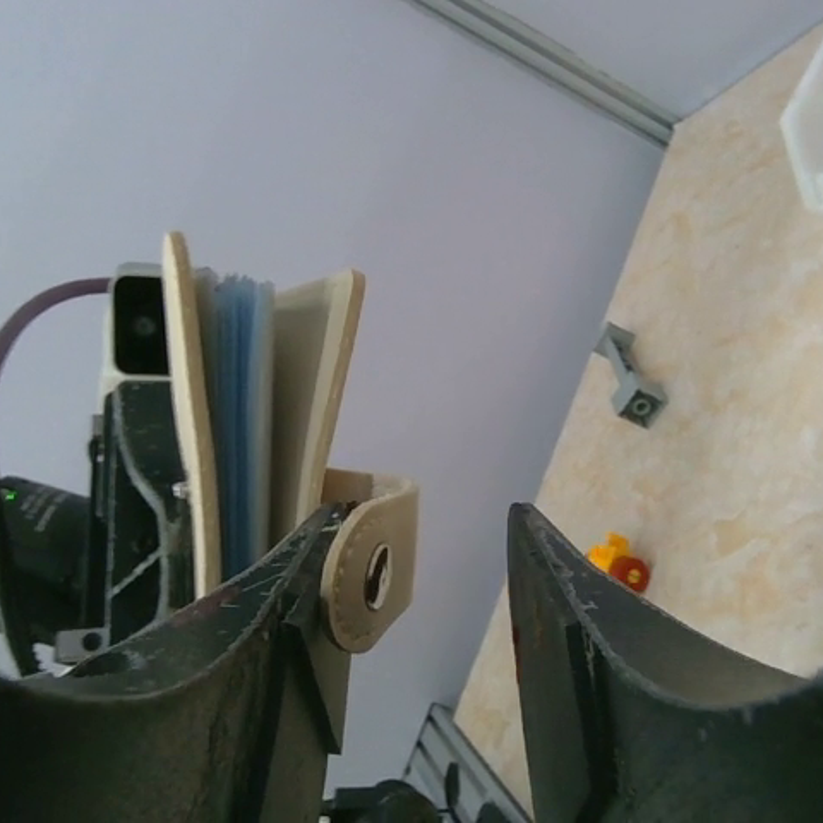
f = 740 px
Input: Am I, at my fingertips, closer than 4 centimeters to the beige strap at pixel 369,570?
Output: Yes
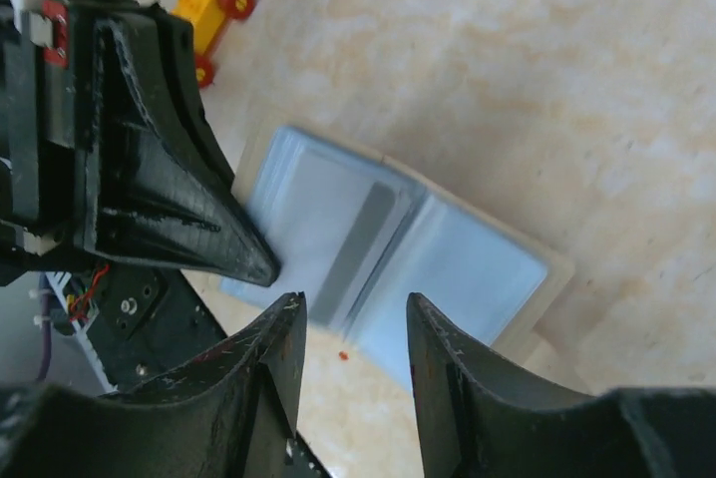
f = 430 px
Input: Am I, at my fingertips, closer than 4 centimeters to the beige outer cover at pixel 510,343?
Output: No
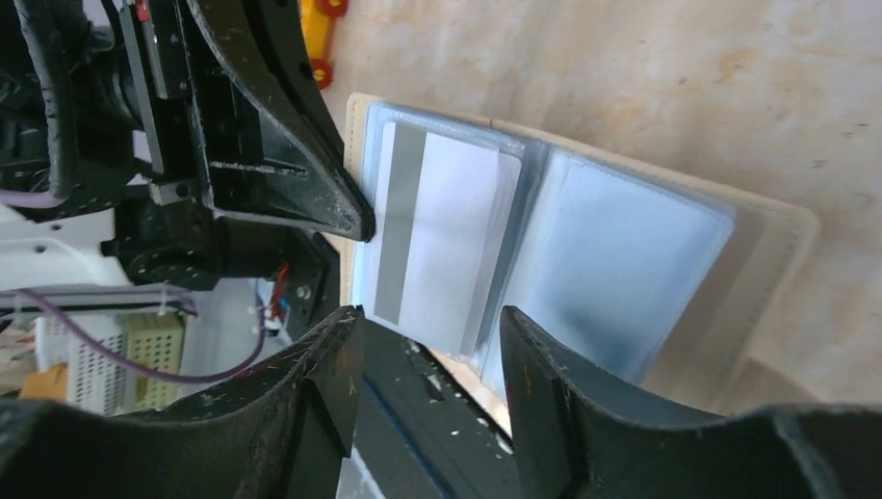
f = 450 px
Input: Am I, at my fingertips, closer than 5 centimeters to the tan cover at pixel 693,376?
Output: No
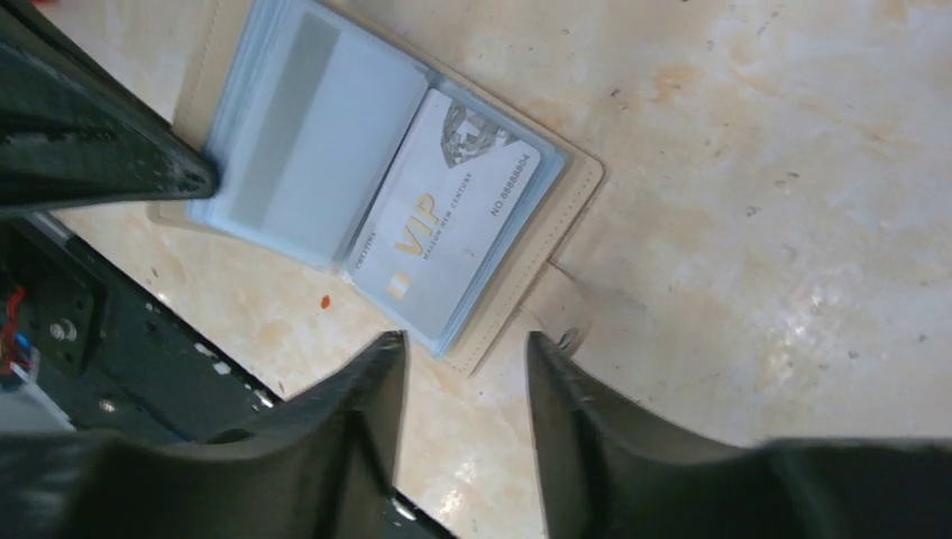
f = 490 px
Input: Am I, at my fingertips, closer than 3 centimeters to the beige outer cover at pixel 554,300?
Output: No
